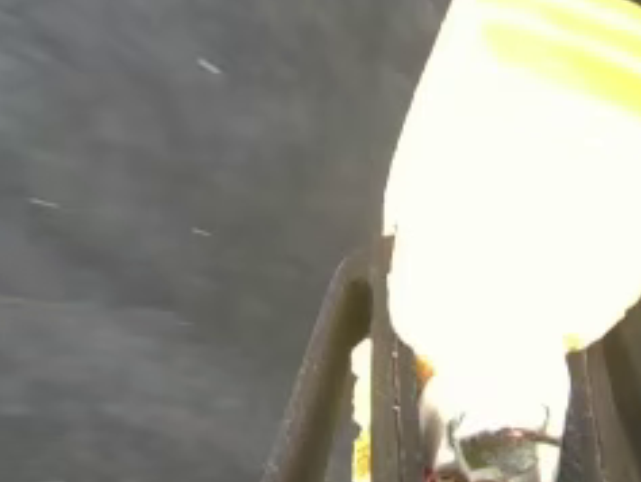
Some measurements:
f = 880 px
- Would point (380, 423) be more than 14 cm from the camera in this shot?
- no
- What's the depth to point (139, 239)? A rough figure will do.
- approximately 16 cm
- Give me the depth of point (106, 14). A rough figure will do.
- approximately 14 cm
